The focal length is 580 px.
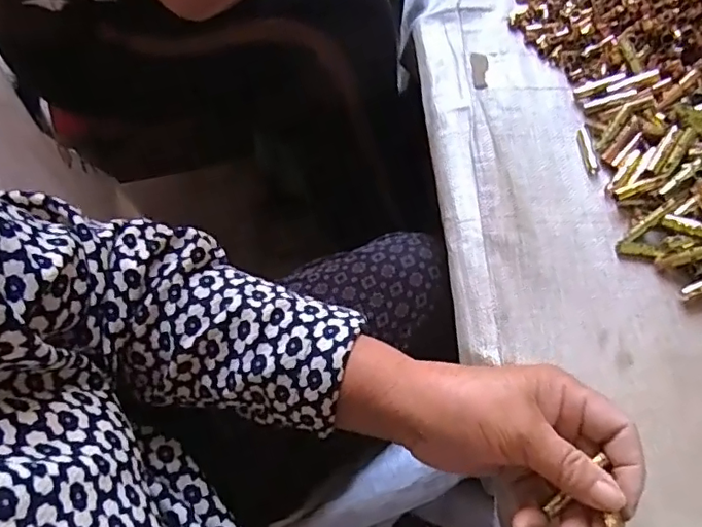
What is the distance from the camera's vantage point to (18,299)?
0.268m

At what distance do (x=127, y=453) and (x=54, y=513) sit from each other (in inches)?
2.54

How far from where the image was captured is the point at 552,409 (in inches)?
11.72

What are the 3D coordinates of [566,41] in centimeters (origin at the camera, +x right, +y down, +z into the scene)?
(18.4, -18.9, 49.5)

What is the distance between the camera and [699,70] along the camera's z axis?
0.441 meters

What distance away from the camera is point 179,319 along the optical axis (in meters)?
0.332

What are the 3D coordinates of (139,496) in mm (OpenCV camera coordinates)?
(-102, 112, 280)

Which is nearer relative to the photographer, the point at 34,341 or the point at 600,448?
the point at 34,341

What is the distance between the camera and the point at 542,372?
30.8 cm

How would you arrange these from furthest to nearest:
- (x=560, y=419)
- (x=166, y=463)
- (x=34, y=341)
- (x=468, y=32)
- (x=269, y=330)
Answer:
(x=468, y=32) > (x=166, y=463) > (x=269, y=330) > (x=560, y=419) > (x=34, y=341)

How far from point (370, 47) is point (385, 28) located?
2.6cm

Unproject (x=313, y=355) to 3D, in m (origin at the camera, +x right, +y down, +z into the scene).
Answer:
(-0.021, 0.051, 0.322)

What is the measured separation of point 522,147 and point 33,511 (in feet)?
1.292

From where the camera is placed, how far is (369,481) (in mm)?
462

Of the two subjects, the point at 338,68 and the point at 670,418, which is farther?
the point at 338,68

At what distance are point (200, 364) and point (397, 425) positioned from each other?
0.120 meters

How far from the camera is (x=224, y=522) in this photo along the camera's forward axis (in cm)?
36.2

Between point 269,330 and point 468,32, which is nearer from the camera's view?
point 269,330

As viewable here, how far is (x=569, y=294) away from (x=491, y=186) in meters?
0.096

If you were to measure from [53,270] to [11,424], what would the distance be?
0.073 m

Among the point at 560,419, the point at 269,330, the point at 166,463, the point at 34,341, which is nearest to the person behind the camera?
the point at 34,341

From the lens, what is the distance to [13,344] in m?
0.248

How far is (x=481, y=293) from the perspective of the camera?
396 millimetres
